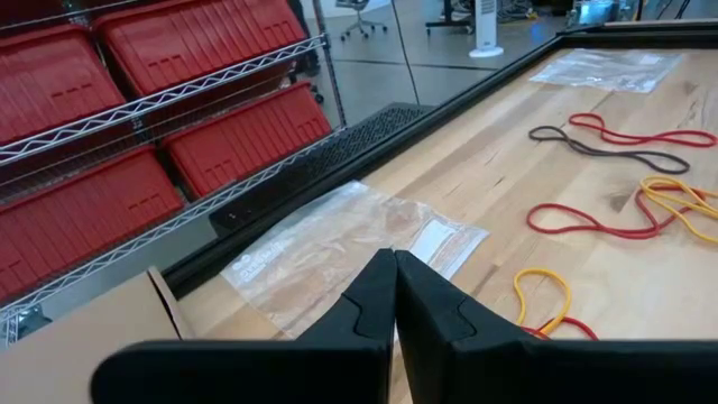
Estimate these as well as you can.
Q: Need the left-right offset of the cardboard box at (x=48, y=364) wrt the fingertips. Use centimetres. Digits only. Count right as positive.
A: -18.3
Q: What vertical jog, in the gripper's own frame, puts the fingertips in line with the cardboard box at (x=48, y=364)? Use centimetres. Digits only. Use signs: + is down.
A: 9.4
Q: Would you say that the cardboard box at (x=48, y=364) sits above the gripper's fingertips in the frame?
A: no
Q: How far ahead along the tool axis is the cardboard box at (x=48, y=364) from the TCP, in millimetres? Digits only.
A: 60
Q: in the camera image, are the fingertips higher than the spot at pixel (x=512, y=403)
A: yes
